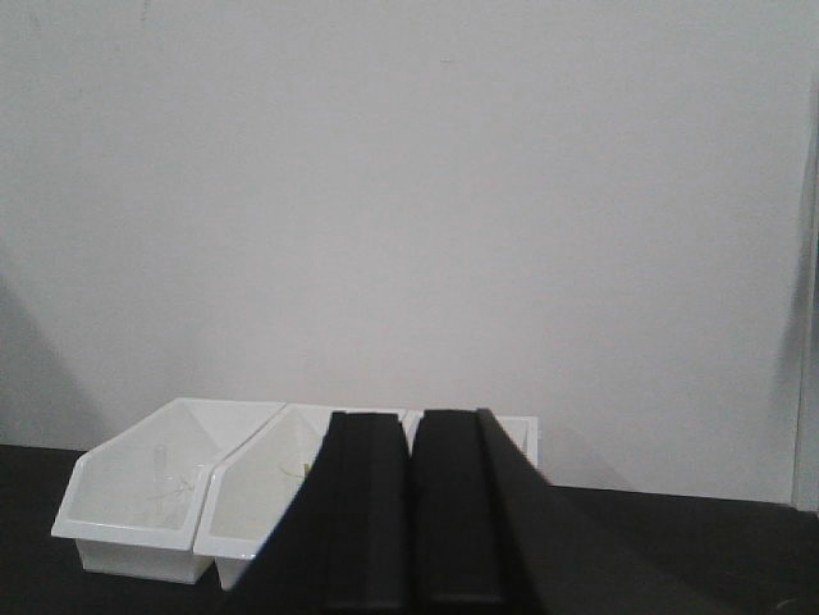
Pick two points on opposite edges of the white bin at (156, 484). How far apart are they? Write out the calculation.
Real span ~ 23.8 cm
Opposite edges: (115, 573), (196, 400)
Span in the image = sqrt((196 - 115)**2 + (573 - 400)**2) = 191 px
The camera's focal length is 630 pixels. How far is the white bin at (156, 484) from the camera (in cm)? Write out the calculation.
Depth = focal length * real span / span in the image = 630 * 23.8 / 191 = 78.5 cm
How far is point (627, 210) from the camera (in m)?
0.73
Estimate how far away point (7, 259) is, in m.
0.94
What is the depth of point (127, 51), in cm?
83.8
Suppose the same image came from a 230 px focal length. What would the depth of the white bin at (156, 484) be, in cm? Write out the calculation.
Depth = focal length * real span / span in the image = 230 * 23.8 / 191 = 28.7 cm
